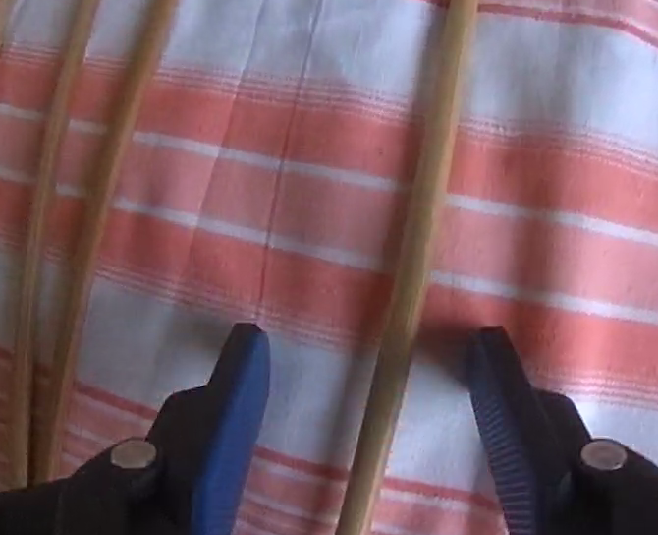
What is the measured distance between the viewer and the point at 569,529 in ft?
0.242

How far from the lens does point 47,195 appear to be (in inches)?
5.53

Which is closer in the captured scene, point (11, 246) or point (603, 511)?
point (603, 511)

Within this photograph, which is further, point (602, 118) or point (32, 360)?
point (32, 360)

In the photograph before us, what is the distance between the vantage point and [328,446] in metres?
0.126

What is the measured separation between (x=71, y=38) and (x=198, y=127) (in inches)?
1.90

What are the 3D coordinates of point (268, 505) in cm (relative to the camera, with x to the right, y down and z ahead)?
(-1.4, 5.3, 12.7)

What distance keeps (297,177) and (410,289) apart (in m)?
0.034

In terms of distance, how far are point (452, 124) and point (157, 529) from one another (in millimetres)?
97

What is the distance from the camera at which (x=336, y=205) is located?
0.129 m

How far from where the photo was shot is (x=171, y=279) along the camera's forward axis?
134 mm

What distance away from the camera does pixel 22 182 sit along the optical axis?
0.143 metres

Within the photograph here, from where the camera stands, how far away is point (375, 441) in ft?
0.405

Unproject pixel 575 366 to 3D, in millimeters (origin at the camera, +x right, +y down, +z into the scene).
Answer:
(50, 22, 117)

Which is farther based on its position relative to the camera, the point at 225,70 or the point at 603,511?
the point at 225,70

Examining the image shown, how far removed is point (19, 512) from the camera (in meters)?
0.077

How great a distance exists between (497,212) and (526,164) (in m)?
0.012

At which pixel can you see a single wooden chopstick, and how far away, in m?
(417, 228), 0.125 m
